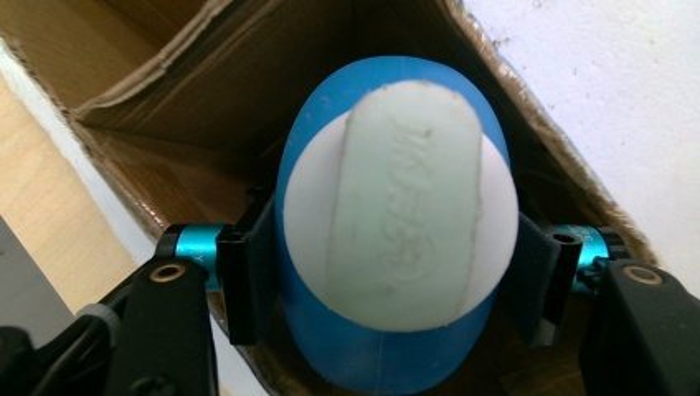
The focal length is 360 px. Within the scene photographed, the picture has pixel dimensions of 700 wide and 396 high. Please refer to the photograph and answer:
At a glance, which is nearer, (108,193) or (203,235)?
(203,235)

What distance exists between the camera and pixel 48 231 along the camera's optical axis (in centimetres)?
27.3

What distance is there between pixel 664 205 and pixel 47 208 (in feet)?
1.456

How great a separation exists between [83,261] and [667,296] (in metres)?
0.335

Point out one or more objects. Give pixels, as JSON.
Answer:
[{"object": "cardboard divider", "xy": [165, 75]}, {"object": "blue bottle", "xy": [397, 215]}]

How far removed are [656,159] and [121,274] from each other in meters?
0.388

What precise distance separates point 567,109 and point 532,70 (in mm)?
36

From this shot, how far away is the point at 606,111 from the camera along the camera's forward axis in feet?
0.780

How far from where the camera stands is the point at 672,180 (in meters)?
0.235

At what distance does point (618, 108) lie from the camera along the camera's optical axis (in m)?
0.237

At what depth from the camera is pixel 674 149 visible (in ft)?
0.769

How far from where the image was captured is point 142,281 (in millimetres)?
67

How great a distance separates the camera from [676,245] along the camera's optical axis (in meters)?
0.235

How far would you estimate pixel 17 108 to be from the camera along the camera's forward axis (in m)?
0.274

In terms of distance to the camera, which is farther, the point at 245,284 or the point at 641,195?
the point at 641,195

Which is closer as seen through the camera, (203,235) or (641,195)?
(203,235)

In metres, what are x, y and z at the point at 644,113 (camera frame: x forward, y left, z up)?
(0.236, -0.197, 0.056)

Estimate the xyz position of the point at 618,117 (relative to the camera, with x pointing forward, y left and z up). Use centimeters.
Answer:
(23.7, -18.1, 5.3)
